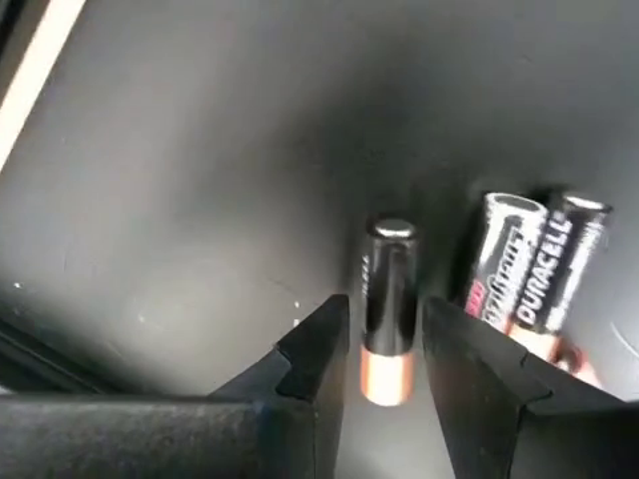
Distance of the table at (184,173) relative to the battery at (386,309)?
5.9 cm

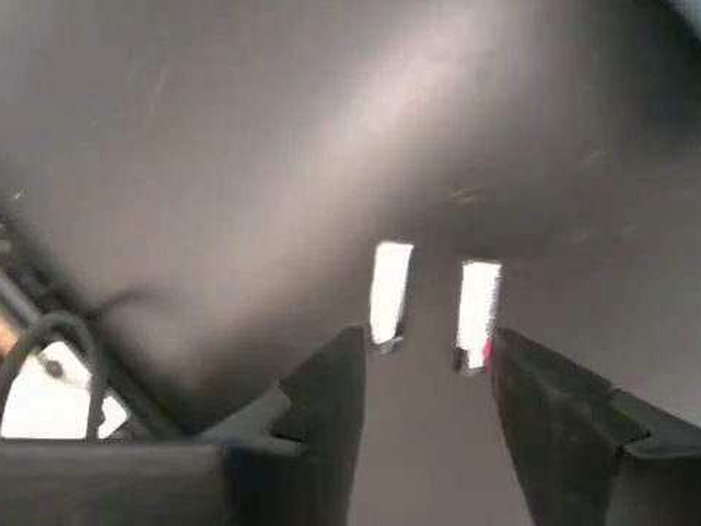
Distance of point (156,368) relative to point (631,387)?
22.8 cm

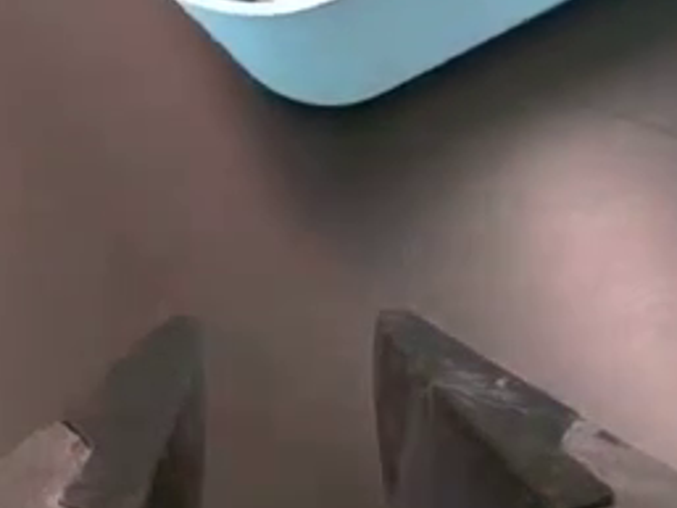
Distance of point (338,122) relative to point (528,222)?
5.6 cm

